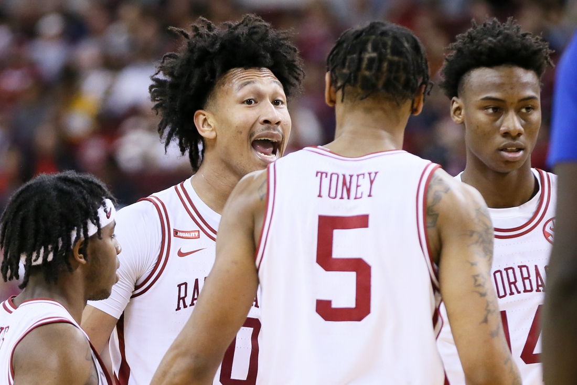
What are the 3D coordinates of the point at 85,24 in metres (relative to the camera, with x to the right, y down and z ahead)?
(-3.35, -2.77, 25.44)

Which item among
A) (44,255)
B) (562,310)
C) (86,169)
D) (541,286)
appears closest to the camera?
(562,310)

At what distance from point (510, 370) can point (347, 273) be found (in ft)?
1.96

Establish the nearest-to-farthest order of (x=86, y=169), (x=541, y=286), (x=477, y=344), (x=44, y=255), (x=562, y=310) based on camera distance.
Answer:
(x=562, y=310)
(x=477, y=344)
(x=44, y=255)
(x=541, y=286)
(x=86, y=169)

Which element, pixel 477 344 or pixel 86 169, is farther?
pixel 86 169

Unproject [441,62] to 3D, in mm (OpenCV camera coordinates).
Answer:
(1963, -1665, 19719)

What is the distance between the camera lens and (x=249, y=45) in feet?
28.3

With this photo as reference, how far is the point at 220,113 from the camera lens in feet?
27.5

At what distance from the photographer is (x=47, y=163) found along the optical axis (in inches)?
787

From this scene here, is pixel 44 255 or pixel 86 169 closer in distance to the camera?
pixel 44 255

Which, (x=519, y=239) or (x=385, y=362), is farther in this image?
(x=519, y=239)

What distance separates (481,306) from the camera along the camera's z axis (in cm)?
479

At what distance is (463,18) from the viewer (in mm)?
20906

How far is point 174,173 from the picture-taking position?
714 inches

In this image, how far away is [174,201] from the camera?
7.95 meters

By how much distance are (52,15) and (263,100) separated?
18.3m

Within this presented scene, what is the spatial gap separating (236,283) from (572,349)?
240 cm

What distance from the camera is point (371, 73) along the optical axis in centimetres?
523

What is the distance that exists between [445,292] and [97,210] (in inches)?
93.3

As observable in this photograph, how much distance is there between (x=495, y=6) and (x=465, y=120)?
1281 cm

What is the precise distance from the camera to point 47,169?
65.2 feet

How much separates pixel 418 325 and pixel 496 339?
0.83ft

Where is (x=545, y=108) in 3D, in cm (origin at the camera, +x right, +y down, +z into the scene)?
(294, -96, 1758)
